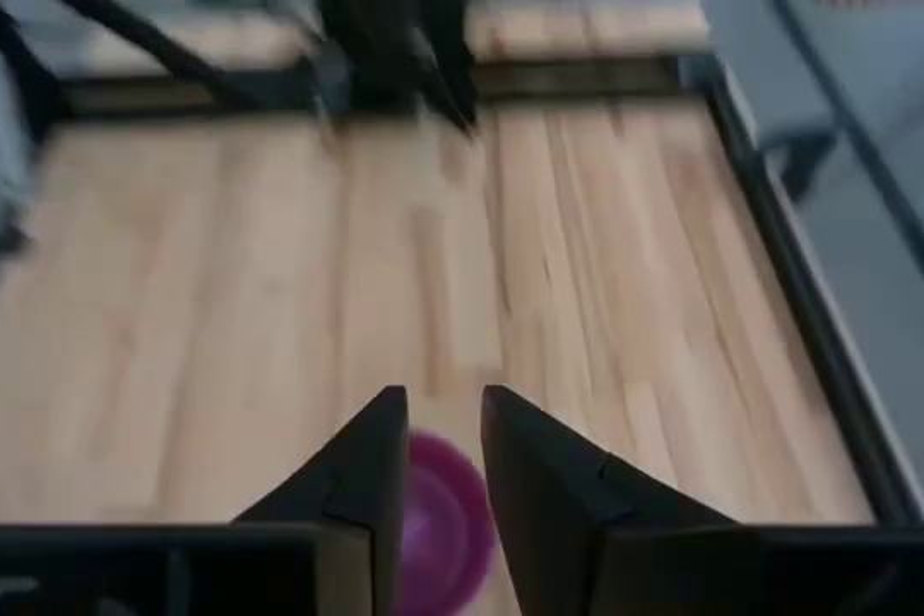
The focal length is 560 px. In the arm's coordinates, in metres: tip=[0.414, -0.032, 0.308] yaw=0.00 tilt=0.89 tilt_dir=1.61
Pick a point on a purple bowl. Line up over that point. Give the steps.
Purple bowl: pixel (447, 536)
Going straight down, the gripper lands at: (438, 562)
Error right in the picture: about 0.006 m
Error up in the picture: about 0.017 m
Picture right, in the arm's axes = (cos(yaw), sin(yaw)) = (cos(0.00), sin(0.00)) = (1.000, 0.000)
Picture up, in the arm's axes = (-sin(yaw), cos(yaw)) = (0.000, 1.000)
Move = error right * picture right + error up * picture up = 0.006 * (1.000, 0.000) + 0.017 * (0.000, 1.000) = (0.006, 0.017) m
Goal = tip + move = (0.414, -0.032) + (0.006, 0.017) = (0.420, -0.015) m
Distance to move = sqrt(0.006^2 + 0.017^2) = 0.018 m
Lined up already (within 0.02 m)? 0.018 < 0.02, so yes
